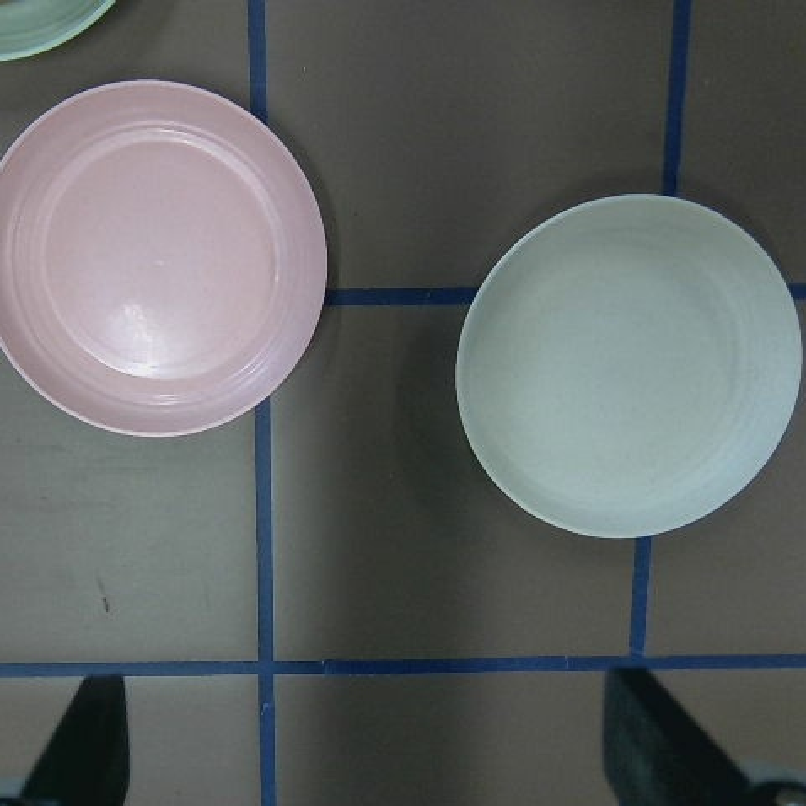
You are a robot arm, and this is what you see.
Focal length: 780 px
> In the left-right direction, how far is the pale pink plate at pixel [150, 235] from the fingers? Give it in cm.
left: 10.4 cm
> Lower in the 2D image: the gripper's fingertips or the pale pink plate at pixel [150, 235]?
the gripper's fingertips
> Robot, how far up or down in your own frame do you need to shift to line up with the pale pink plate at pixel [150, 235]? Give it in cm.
up: 12.5 cm
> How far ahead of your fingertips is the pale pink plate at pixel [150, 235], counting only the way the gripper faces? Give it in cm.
approx. 32.2 cm
